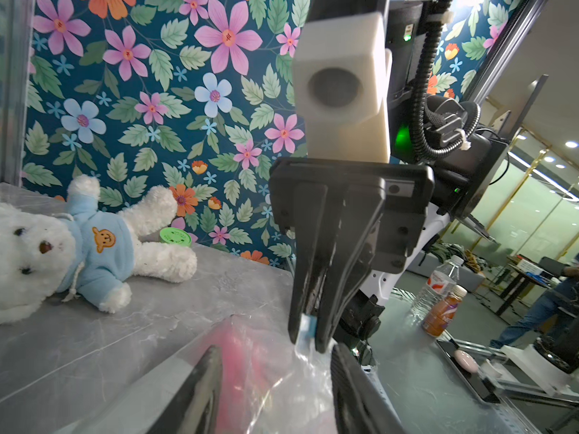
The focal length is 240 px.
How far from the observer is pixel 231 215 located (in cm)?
69.9

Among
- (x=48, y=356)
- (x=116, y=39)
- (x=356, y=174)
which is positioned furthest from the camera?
(x=116, y=39)

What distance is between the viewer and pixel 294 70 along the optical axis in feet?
0.306

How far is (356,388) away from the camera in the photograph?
0.070m

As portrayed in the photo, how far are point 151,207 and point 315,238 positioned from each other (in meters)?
0.449

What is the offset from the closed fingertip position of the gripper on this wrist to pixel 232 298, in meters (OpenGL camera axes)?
(-0.123, -0.118, -0.434)

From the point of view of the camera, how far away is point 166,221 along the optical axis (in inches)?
19.28

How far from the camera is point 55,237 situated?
30.8 cm

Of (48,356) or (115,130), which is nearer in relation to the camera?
(48,356)

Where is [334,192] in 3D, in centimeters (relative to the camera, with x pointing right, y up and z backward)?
(2.5, 1.3, -14.0)

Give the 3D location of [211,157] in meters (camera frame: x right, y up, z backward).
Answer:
(-0.203, 0.144, -0.625)

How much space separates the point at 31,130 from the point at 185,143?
12.69 inches

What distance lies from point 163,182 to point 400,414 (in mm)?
711

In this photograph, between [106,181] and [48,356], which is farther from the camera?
[106,181]

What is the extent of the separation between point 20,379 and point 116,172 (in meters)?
0.449

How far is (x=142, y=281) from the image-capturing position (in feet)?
1.482

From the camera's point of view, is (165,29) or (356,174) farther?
(165,29)

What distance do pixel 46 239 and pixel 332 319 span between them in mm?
381

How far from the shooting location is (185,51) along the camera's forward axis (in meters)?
0.526

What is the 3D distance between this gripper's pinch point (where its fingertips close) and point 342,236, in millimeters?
59

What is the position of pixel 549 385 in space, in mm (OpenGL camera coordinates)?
(772, -469, -748)

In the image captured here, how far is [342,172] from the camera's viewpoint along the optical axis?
14.7 centimetres

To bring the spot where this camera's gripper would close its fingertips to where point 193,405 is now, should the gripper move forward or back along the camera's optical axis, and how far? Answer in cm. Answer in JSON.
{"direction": "back", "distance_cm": 3.1}

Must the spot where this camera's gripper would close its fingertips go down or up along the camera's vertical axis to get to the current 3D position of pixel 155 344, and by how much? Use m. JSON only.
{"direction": "down", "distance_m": 0.132}

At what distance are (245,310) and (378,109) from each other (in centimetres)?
49.6

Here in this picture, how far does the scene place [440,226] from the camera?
0.422 meters

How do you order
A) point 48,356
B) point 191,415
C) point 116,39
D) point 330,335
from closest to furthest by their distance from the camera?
point 191,415
point 330,335
point 48,356
point 116,39
